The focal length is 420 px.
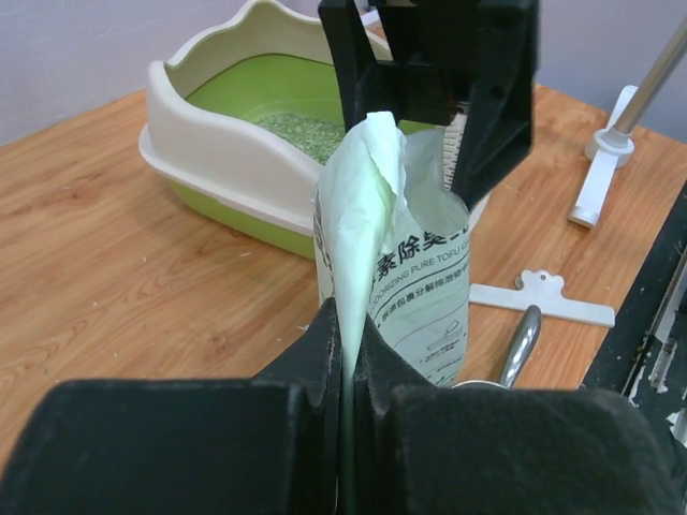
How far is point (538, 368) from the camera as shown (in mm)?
390

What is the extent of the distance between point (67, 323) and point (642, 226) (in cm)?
65.4

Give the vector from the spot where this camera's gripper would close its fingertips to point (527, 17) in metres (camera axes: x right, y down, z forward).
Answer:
(0.078, -0.124, 0.030)

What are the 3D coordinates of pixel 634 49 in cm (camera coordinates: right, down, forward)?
(46.2, -34.4, 67.2)

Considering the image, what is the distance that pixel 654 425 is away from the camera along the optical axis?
0.364 m

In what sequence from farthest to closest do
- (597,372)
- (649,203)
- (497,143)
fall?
(649,203)
(597,372)
(497,143)

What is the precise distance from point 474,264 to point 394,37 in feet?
0.920

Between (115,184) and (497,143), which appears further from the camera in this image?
(115,184)

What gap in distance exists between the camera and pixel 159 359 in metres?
0.373

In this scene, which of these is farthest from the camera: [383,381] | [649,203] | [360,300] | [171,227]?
[649,203]

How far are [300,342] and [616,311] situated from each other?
445 mm

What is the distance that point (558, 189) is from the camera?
21.83 inches

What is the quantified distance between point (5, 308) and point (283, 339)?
0.268 metres

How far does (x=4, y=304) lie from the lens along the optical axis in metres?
0.397

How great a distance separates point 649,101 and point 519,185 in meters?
0.190

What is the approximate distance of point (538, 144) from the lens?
0.616 metres

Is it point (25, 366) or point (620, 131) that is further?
point (620, 131)

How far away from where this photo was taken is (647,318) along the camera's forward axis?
1.438 feet

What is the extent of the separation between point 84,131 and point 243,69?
0.237 m

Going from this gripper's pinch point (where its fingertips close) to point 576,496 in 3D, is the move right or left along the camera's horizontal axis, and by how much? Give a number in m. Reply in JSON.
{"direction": "right", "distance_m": 0.017}

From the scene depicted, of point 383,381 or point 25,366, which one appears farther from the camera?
point 25,366

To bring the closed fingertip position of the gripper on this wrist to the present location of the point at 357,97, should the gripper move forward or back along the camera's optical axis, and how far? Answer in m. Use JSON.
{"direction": "forward", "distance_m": 0.099}

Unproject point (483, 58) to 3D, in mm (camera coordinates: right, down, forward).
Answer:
(63, -96, 197)

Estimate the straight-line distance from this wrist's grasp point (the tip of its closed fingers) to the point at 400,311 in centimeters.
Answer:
4.7

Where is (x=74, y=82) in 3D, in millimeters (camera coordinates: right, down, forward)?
(-376, -245, 565)

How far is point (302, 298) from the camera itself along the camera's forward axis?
0.422 metres

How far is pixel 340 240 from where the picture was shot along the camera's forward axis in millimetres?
122
